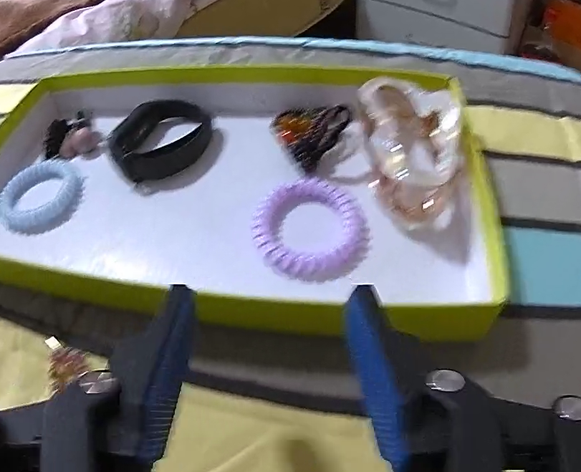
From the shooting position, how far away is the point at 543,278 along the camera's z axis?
18.4 centimetres

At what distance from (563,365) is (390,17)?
95.4cm

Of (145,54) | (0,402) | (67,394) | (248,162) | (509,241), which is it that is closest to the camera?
(67,394)

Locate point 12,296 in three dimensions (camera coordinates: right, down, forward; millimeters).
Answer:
(-139, 35, 190)

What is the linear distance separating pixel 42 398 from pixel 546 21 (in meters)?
1.167

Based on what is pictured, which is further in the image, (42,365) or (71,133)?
(71,133)

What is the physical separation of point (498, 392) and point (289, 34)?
87.4 centimetres

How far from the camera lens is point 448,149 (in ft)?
0.620

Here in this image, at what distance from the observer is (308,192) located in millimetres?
217

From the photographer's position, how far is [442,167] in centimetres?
18.4

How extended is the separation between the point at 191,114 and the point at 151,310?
0.135m

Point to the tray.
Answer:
(342, 316)

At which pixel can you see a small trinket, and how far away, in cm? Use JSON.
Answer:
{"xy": [65, 362], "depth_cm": 16.6}

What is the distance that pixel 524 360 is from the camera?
16.1cm

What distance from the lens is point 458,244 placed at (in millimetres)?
198

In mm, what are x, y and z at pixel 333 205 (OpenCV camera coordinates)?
(21, -15, 216)

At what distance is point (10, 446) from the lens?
0.207 ft

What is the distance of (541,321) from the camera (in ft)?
0.561
